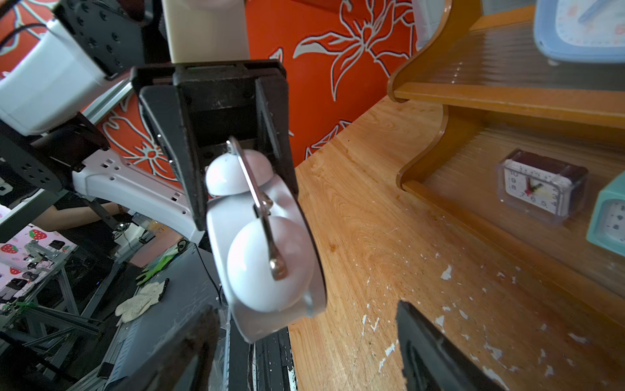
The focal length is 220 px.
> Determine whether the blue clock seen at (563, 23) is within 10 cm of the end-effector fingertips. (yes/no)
no
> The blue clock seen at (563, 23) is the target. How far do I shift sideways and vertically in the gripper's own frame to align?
right by 18.5 cm and up by 11.8 cm
